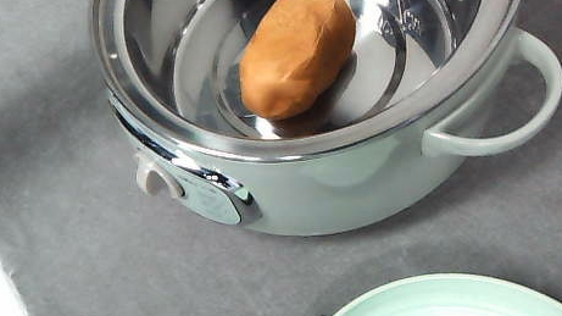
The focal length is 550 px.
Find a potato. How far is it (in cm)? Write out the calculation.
Location: (298, 50)
Opposite edges: (256, 30), (334, 82)
Size in pixels = sqrt((334 - 256)**2 + (82 - 30)**2) = 94 px
Actual size ~ 6.0 cm
Distance from the camera = focal length * actual size / size in pixels = 550 * 6.0 / 94 = 35.1 cm
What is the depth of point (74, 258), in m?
0.432
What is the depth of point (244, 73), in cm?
34.2
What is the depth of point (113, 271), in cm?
42.0
